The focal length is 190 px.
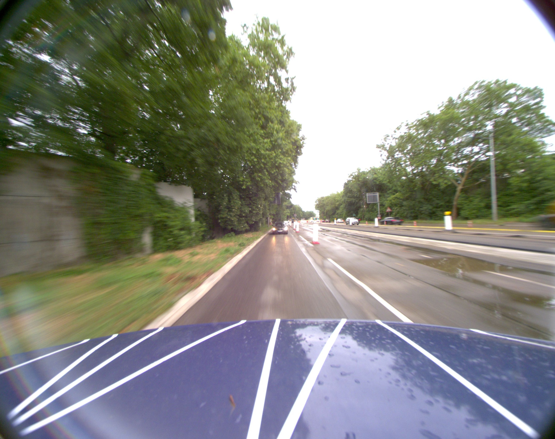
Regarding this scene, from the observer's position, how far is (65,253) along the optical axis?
22.6 feet

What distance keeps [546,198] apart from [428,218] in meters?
14.6

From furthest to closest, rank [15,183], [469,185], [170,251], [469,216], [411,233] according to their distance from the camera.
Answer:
[469,185] → [469,216] → [411,233] → [170,251] → [15,183]

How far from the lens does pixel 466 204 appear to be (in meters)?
26.1

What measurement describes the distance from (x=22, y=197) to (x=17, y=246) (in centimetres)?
159

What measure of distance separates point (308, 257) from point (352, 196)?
6759cm

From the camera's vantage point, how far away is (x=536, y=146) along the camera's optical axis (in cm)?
1971

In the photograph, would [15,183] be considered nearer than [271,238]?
Yes

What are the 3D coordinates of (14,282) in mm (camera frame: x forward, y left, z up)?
(5203, 7065, -1621)

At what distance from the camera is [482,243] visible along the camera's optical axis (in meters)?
9.84

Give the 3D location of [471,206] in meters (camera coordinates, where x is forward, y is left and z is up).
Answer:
(25.76, -25.48, 1.96)

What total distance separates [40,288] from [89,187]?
12.8 ft

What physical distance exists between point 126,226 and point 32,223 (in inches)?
96.5

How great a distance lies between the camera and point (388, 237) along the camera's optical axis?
15744 millimetres

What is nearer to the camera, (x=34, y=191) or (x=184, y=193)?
(x=34, y=191)

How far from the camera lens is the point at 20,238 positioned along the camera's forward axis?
632cm

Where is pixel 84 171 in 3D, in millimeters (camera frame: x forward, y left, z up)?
(7196, 7159, 1855)

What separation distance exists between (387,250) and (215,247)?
9558 millimetres

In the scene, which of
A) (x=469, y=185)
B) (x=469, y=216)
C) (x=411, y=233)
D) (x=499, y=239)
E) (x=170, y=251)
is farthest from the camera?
(x=469, y=185)

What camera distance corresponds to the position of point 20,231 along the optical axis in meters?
6.31

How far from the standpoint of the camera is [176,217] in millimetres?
10221

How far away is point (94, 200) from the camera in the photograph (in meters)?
7.31

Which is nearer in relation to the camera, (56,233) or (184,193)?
(56,233)
